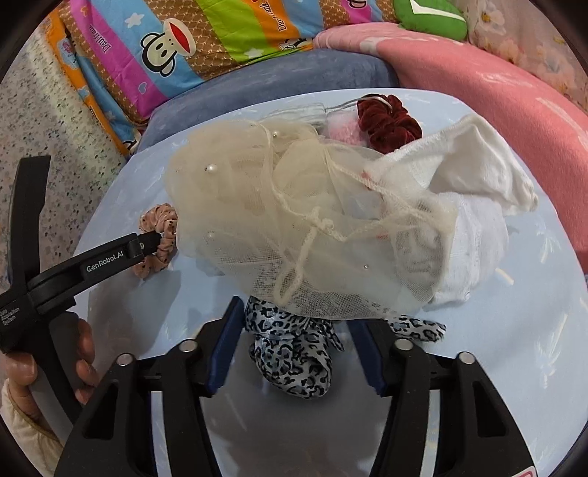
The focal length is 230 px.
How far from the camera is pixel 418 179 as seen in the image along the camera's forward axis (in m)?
0.094

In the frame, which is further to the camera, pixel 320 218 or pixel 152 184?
pixel 152 184

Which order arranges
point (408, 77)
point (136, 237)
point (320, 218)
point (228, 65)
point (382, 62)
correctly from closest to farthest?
point (320, 218) < point (136, 237) < point (408, 77) < point (382, 62) < point (228, 65)

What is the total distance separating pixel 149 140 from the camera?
41.3cm

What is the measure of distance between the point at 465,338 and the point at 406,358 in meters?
0.063

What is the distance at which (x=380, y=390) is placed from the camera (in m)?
0.063

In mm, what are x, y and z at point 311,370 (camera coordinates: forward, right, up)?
(94, 7, -57)

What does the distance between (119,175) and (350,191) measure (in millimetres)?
490

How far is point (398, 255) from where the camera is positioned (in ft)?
0.297

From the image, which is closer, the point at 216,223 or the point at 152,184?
the point at 216,223

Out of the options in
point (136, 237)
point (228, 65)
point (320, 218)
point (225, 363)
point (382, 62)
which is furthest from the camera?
point (228, 65)

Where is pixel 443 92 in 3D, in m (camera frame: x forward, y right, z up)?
(0.316, 0.309, 0.323)

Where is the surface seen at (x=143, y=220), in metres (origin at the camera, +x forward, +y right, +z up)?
(0.194, -0.155, 0.027)

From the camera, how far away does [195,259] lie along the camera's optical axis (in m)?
0.168

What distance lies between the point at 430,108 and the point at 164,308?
368 millimetres

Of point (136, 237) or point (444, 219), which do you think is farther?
point (136, 237)

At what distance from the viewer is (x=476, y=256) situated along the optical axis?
8.2 cm

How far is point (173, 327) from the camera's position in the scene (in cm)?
13.9

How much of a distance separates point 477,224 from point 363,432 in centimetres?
11.5

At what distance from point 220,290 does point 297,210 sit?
0.081 metres

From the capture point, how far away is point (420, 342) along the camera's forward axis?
10.0cm

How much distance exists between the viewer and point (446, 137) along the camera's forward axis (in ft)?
0.254

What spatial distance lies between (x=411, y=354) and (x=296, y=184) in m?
0.093
